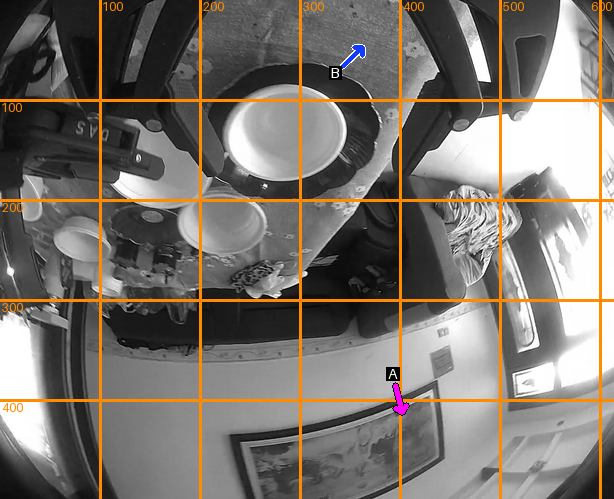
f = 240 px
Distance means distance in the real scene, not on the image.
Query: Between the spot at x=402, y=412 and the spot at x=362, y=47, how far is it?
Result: 2.34 metres
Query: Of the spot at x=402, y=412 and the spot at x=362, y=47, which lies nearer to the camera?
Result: the spot at x=362, y=47
